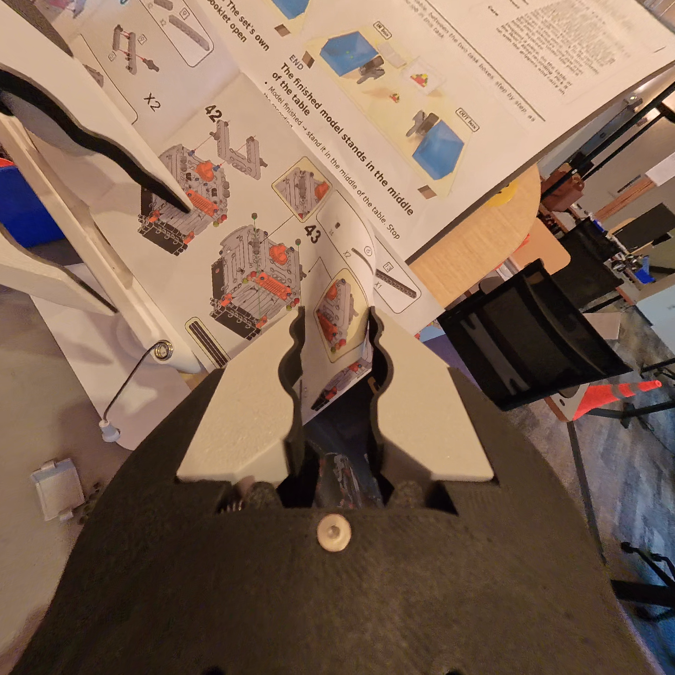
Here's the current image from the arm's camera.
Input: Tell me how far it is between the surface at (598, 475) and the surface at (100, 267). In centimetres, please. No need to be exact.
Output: 340
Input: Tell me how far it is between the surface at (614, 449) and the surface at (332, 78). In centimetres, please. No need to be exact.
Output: 385
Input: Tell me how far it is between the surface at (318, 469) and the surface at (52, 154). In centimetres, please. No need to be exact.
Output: 30
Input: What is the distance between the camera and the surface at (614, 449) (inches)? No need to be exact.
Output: 106
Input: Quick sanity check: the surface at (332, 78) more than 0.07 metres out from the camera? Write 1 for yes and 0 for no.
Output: 1
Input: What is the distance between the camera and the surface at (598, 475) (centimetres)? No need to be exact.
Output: 236
